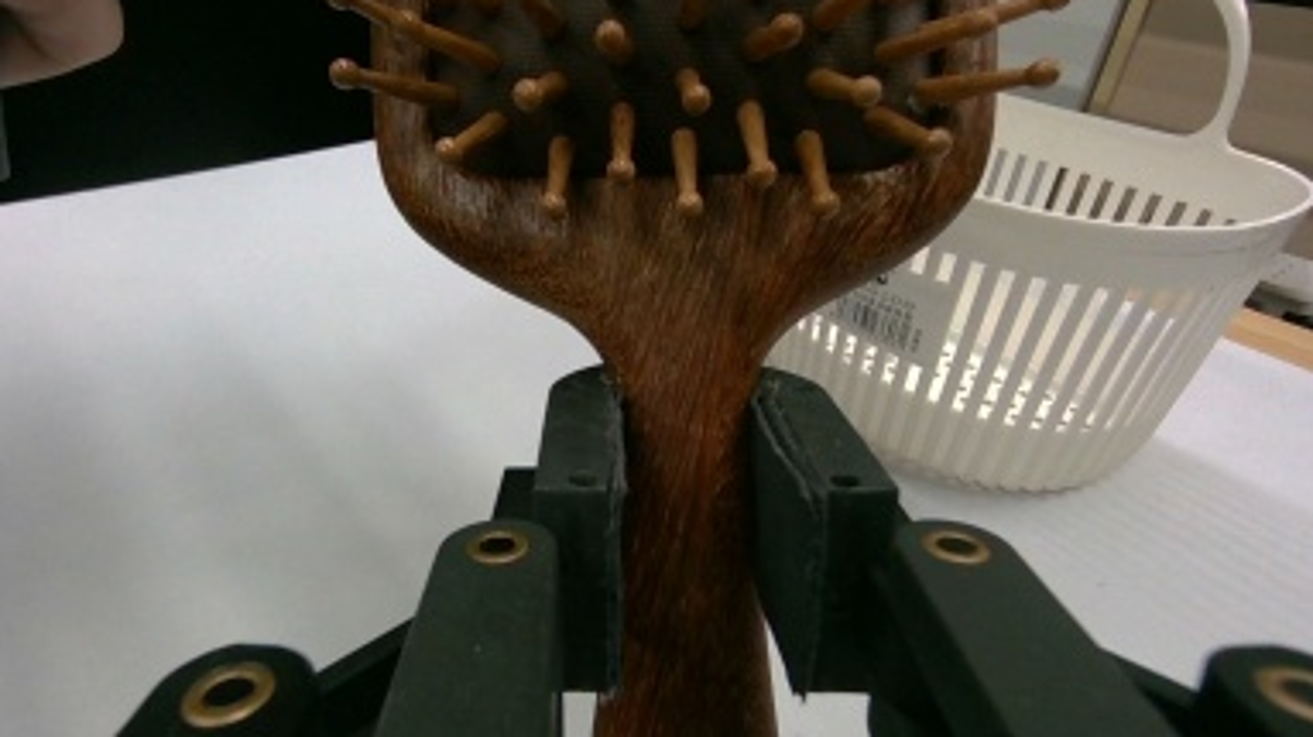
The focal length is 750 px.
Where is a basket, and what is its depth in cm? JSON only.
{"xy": [1009, 358], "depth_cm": 22.2}
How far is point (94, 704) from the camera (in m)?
0.18
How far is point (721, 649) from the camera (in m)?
0.09
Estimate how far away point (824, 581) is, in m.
0.07
